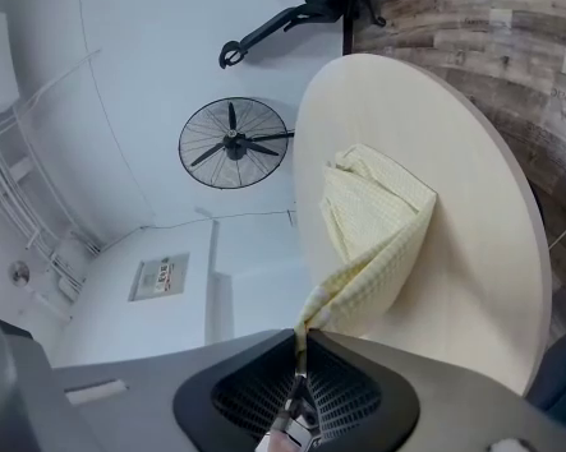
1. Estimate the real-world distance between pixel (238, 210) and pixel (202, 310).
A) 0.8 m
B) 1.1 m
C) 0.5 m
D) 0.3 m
B
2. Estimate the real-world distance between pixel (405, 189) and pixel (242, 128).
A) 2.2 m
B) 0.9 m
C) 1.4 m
C
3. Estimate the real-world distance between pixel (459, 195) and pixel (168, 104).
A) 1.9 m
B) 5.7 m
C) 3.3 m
A
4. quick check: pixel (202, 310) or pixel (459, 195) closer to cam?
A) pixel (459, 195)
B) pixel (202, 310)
A
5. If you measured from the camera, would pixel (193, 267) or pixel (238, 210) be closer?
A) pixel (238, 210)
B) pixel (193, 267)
B
